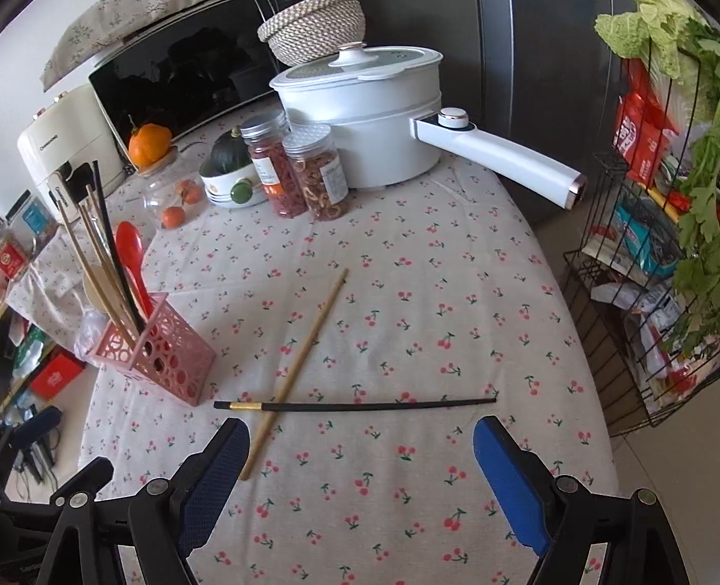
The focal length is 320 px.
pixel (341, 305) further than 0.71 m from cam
no
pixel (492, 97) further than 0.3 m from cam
yes
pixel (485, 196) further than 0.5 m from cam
no
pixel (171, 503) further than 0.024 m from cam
yes
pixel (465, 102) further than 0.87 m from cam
no
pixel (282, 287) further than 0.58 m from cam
no
